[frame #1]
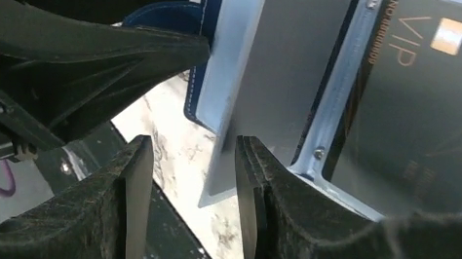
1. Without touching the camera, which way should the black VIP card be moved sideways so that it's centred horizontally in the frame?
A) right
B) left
B
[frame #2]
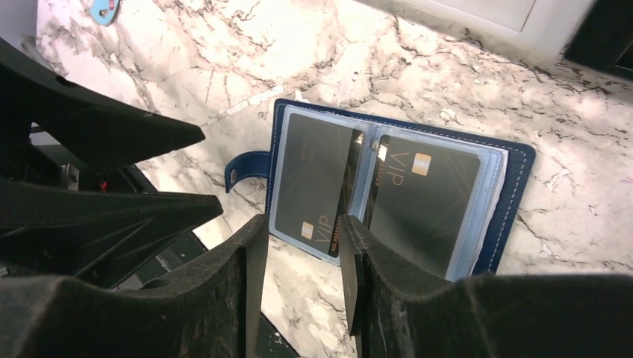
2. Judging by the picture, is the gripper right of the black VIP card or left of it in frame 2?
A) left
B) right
A
